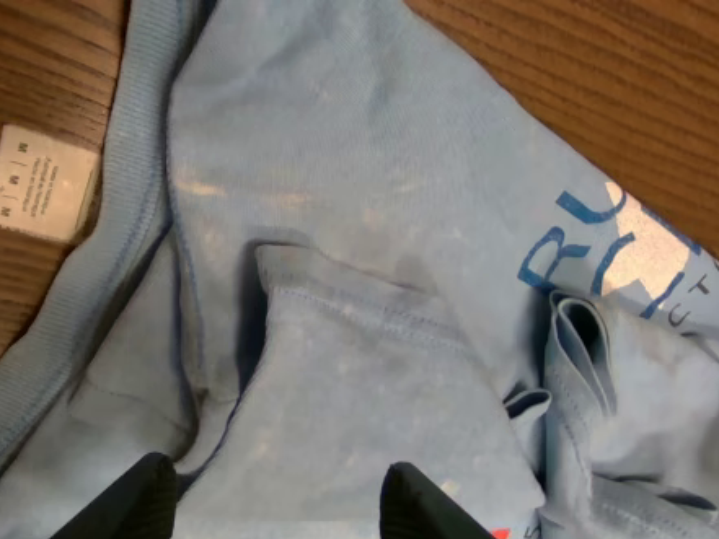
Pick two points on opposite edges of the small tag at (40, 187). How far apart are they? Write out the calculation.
True span ≈ 2.6 cm
Opposite edges: (29, 233), (54, 138)
Span in pixels = sqrt((54 - 29)^2 + (233 - 138)^2) = 98 px
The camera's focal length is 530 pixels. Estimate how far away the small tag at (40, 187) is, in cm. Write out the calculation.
Depth = focal length * true span / span in pixels = 530 * 2.6 / 98 = 14.1 cm
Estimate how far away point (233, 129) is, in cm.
14.8
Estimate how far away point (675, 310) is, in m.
0.262
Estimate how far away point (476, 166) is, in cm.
18.9
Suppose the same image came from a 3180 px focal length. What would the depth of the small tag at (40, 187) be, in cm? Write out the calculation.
Depth = focal length * true span / span in pixels = 3180 * 2.6 / 98 = 84.4 cm
